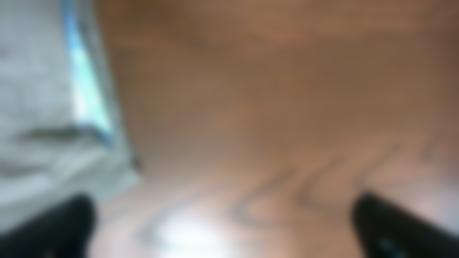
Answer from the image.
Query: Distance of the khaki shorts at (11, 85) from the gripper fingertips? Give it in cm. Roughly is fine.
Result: 27
